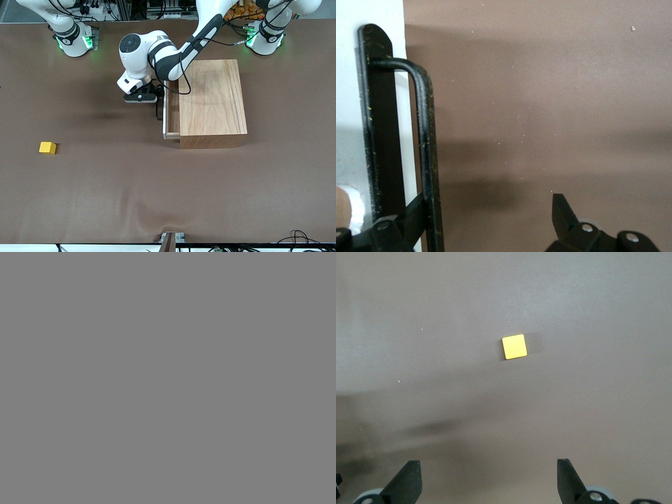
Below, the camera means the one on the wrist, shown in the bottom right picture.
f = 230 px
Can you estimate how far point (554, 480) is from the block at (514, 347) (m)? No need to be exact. The block at (514, 347) and point (554, 480) are 0.39 meters apart.
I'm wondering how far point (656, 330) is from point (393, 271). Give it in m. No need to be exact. Measured in 3D, the distance from point (393, 271) to point (656, 330) is 0.65 meters.
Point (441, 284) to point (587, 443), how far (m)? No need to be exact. The estimated distance from point (587, 443) to point (441, 284) is 0.55 meters.
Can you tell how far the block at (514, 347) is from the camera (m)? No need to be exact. The range from the camera to the block at (514, 347) is 0.54 meters.
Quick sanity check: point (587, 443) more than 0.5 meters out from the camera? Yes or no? Yes.
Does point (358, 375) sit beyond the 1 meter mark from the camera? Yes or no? No.
